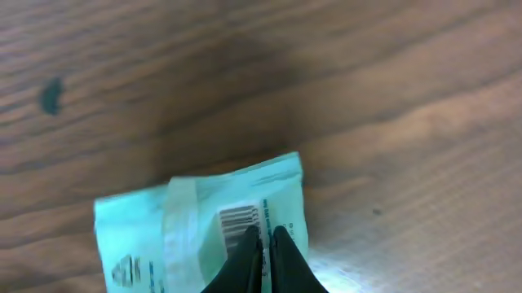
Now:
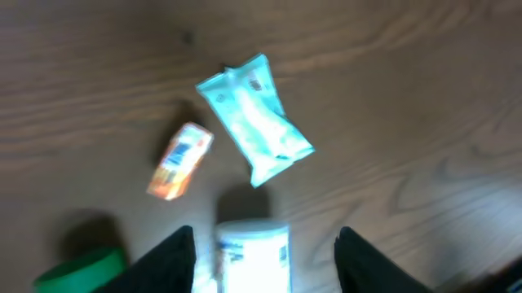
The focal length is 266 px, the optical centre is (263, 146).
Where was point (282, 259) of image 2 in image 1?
out of view
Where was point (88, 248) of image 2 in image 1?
out of view
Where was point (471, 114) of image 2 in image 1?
out of view
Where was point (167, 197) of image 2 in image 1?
out of view
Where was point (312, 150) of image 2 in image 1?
out of view
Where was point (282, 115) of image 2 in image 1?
out of view
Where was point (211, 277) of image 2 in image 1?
out of view
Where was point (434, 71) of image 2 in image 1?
out of view
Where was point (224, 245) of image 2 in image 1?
out of view
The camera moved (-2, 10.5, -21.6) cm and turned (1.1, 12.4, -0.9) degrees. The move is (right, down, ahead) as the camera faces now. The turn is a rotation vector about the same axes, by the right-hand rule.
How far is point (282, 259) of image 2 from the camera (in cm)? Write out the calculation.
In image 1: out of view, so can't triangulate
Depth ≈ 24.8 cm
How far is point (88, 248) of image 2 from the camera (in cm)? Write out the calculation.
In image 1: out of view, so can't triangulate
Depth ≈ 27.1 cm
